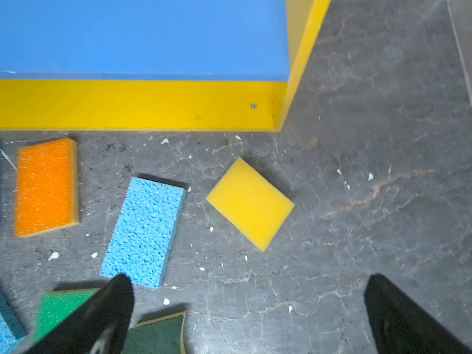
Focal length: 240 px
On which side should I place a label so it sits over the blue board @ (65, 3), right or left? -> Left.
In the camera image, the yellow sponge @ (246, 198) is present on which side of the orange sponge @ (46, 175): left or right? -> Right.
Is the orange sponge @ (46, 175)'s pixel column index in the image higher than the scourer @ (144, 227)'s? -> No.
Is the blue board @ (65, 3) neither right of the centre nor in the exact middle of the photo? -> Yes.
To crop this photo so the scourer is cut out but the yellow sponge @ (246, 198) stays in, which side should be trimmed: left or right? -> Left.
